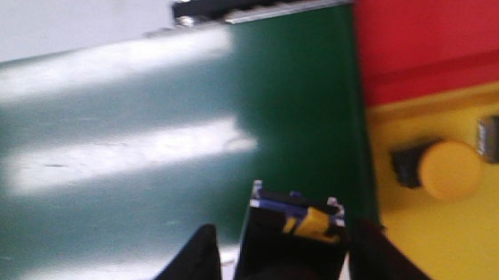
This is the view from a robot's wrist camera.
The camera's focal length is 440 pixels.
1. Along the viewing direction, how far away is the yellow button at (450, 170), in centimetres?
Looks like 27.0 centimetres.
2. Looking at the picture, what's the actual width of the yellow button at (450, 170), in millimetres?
Probably around 39 millimetres.
